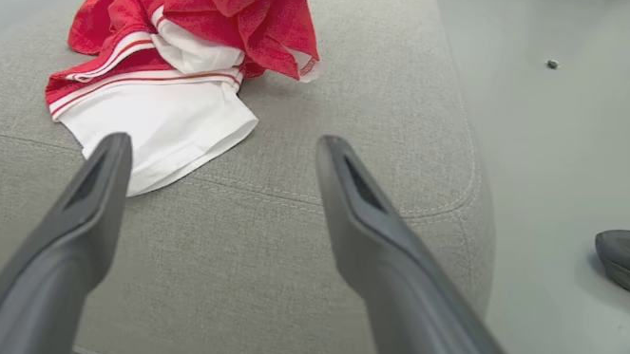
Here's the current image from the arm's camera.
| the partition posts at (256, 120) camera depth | Partition posts not found. |
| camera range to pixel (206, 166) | 33.7cm. |
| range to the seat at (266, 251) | 33.4cm. |
